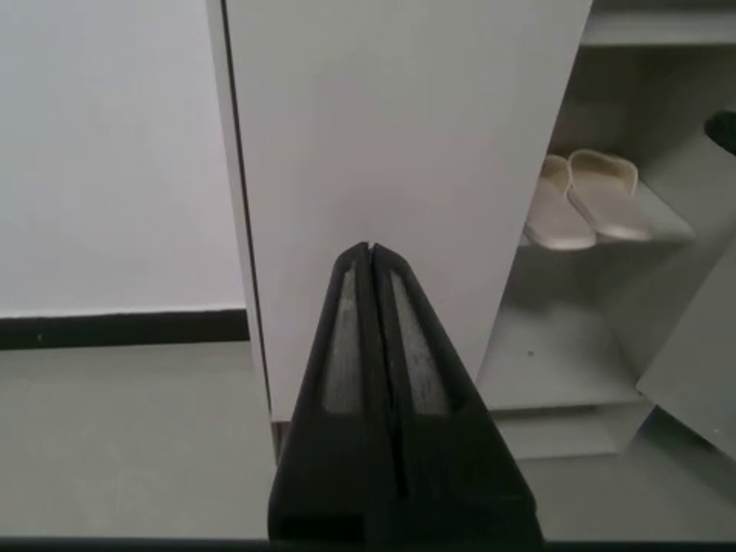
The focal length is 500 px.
[INFO] nearest pick (the spot at (646, 301), the spot at (450, 315)): spot at (450, 315)
[INFO] the spot at (459, 118) depth from viewpoint (m): 0.37
[INFO] true distance the spot at (459, 118) to the spot at (20, 250) (m): 0.66
[INFO] Euclidean the spot at (646, 301)–the spot at (548, 296) (m): 0.15
[INFO] estimated 3D distance, the spot at (450, 315) to the spot at (532, 387) (m): 0.24
[INFO] range to the spot at (20, 250) (m): 0.69
